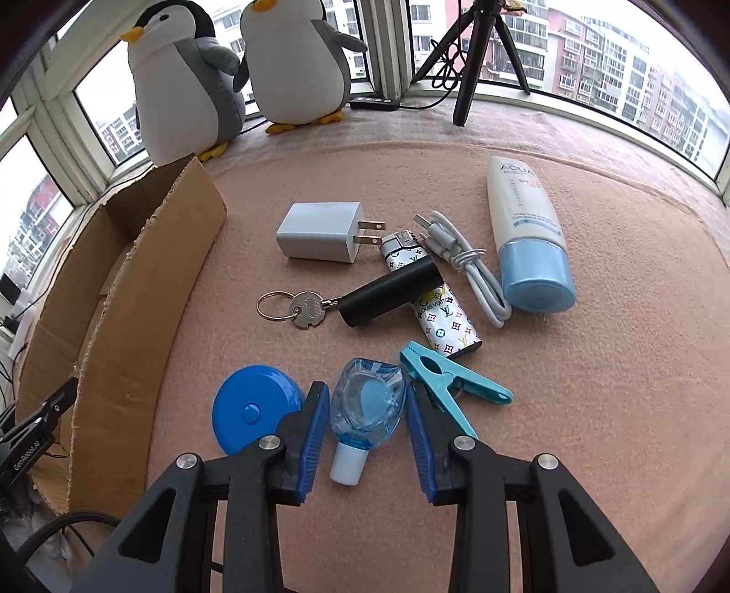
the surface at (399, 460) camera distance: 0.112 metres
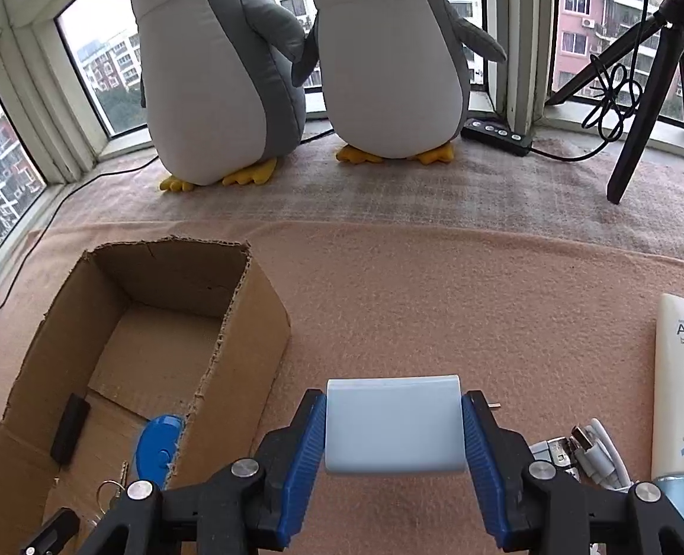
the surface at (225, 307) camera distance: 0.219 metres
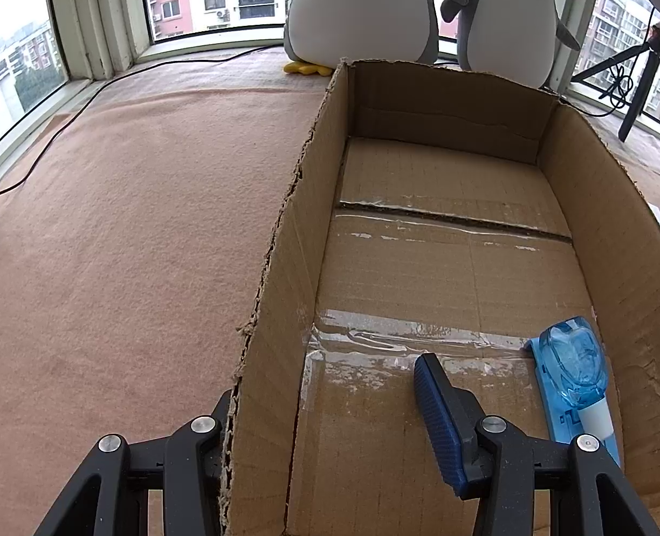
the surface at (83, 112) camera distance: 0.315 metres
